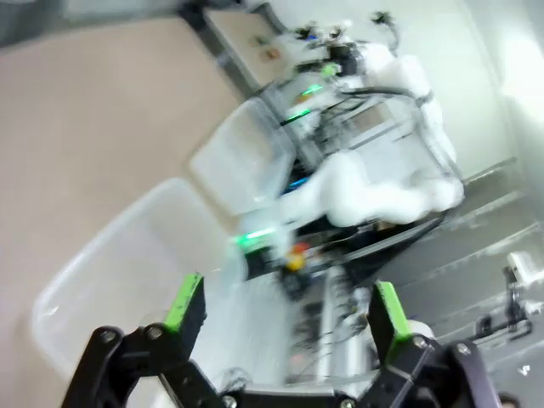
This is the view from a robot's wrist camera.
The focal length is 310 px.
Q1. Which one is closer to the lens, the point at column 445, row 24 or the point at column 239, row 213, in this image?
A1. the point at column 239, row 213

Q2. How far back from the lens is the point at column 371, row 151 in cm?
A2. 212.3 centimeters

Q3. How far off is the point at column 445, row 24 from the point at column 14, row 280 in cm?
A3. 323.9 centimeters

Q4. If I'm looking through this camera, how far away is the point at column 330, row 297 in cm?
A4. 113.5 centimeters

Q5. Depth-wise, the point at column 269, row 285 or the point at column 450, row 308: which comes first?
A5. the point at column 269, row 285

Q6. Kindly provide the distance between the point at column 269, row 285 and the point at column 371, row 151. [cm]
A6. 147.8 centimeters

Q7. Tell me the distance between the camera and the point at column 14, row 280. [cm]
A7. 27.6 centimeters

